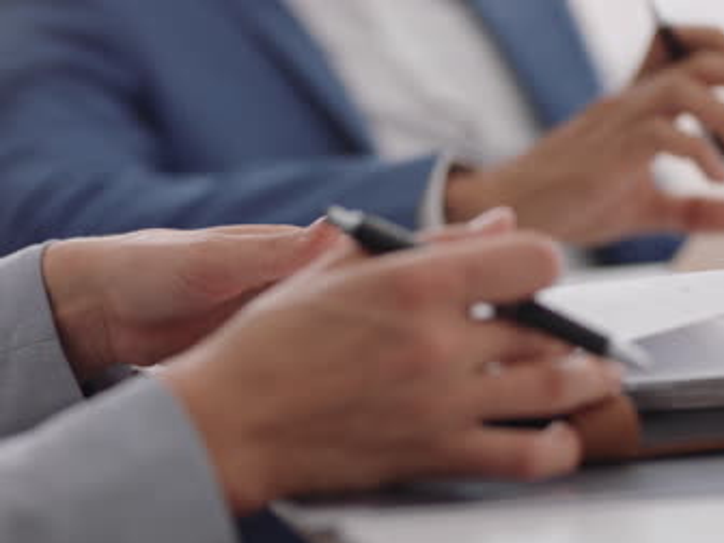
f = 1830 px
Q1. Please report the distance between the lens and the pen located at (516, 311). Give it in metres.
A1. ~0.651 m

